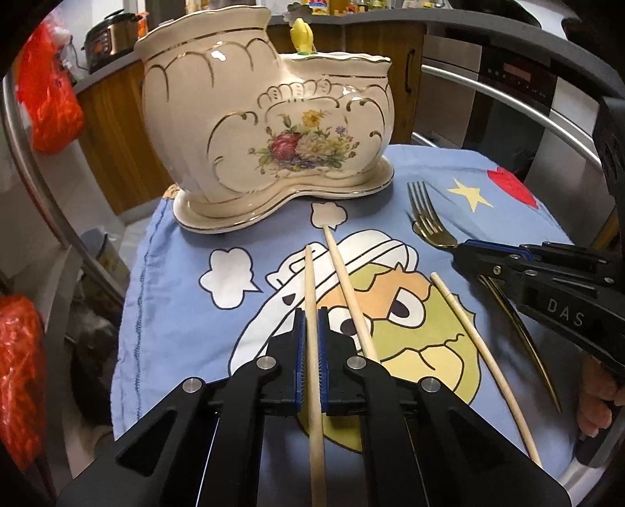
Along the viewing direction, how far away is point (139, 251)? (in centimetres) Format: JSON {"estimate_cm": 15.3}
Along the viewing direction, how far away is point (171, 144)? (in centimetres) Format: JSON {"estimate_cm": 10.3}
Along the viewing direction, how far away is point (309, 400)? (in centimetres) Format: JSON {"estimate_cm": 9.9}
